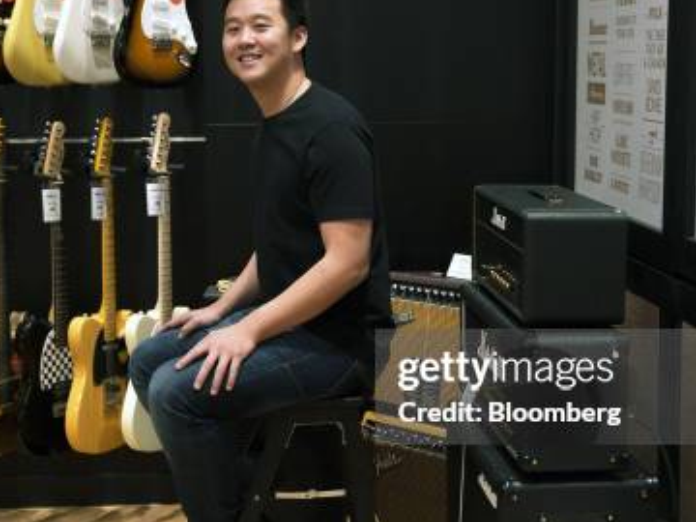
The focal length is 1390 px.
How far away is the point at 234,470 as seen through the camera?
115 inches

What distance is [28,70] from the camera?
12.7 ft

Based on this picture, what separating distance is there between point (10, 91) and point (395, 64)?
1.14 m

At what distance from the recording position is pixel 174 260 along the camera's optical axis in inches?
165

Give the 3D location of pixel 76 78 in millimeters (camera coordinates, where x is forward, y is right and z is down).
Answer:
(3875, -762, -513)

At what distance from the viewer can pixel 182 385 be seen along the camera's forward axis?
2.81m

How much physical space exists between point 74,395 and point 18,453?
1.31 ft

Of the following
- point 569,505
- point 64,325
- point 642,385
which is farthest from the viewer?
point 64,325

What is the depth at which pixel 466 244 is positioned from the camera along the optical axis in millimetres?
4159

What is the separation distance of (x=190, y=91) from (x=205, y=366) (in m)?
1.52

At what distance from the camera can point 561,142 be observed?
4.08m

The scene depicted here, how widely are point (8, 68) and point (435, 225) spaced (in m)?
1.32

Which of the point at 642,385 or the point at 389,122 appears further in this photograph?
the point at 389,122

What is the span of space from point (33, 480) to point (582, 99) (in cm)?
198

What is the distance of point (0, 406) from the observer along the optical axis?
3.92 metres

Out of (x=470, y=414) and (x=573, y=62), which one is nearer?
(x=470, y=414)

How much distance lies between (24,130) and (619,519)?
2.24 m

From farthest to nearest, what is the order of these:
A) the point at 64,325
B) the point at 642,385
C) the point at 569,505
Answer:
the point at 64,325, the point at 642,385, the point at 569,505

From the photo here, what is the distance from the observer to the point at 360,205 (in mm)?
2795

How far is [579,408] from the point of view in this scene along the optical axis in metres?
2.60

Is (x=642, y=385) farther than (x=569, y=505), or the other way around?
(x=642, y=385)

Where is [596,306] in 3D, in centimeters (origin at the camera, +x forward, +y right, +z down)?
(259, 46, 8)

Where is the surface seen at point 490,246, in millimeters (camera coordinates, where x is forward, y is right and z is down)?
(2934, 296, -30)
